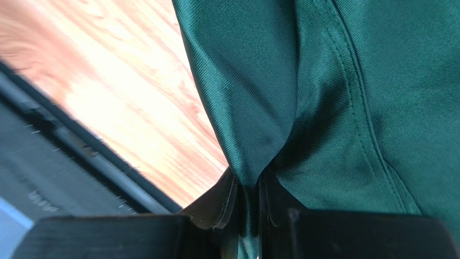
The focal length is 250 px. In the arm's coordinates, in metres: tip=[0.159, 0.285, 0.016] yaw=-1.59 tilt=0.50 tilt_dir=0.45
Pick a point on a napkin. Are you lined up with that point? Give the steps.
Napkin: at (383, 88)
Going straight down, the gripper lands at: (250, 164)
Error right in the picture ~ 0.064 m
Error up in the picture ~ 0.051 m
Picture right, in the arm's axes = (cos(yaw), sin(yaw)) = (cos(-1.59), sin(-1.59)) = (-0.019, -1.000)
Picture up, in the arm's axes = (-sin(yaw), cos(yaw)) = (1.000, -0.019)
Move = error right * picture right + error up * picture up = 0.064 * (-0.019, -1.000) + 0.051 * (1.000, -0.019) = (0.050, -0.065) m
Goal = tip + move = (0.159, 0.285) + (0.050, -0.065) = (0.209, 0.220) m
Distance to move = sqrt(0.050**2 + (-0.065)**2) = 0.082 m
Lined up (within 0.02 m)? 0.082 >= 0.02, so no
